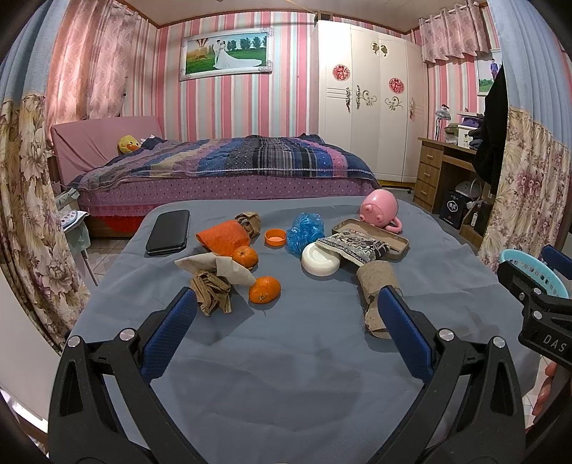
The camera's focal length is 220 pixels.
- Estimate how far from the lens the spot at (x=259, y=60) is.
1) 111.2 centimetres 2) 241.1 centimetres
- 2
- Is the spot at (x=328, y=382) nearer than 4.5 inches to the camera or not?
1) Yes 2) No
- 2
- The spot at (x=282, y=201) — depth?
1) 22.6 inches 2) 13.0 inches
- 1
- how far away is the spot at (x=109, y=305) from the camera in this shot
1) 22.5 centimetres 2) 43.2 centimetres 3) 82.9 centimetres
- 1
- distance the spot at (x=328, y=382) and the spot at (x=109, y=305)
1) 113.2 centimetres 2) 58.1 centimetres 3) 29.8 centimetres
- 3
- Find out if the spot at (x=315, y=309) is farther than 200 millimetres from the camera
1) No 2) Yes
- 2
